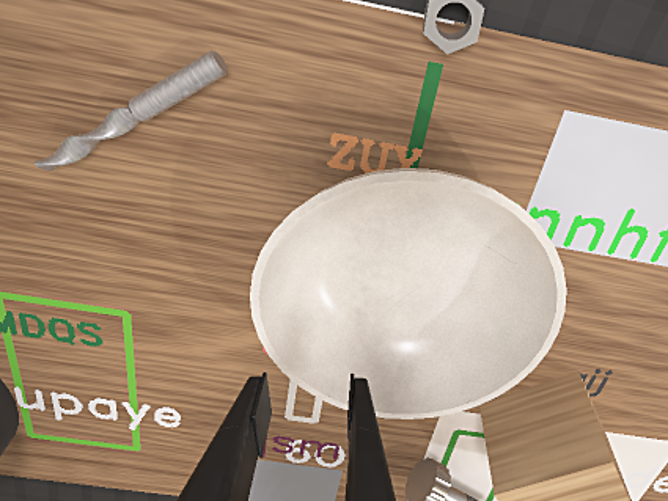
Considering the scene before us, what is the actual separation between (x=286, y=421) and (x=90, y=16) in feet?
0.61

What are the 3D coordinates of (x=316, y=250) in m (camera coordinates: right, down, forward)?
(-0.006, 0.000, 0.211)

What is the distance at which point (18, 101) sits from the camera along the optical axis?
19.8cm

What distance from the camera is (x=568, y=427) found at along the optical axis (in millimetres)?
224

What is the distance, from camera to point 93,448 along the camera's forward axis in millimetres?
297

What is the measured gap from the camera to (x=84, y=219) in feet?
0.73

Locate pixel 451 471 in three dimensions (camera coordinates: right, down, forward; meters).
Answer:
(0.062, 0.115, 0.288)

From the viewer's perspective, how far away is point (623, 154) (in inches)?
7.37

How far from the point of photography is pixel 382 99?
0.608 feet

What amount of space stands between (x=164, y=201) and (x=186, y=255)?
24mm

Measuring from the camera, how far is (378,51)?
0.18 m

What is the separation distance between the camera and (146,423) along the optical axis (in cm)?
28.4
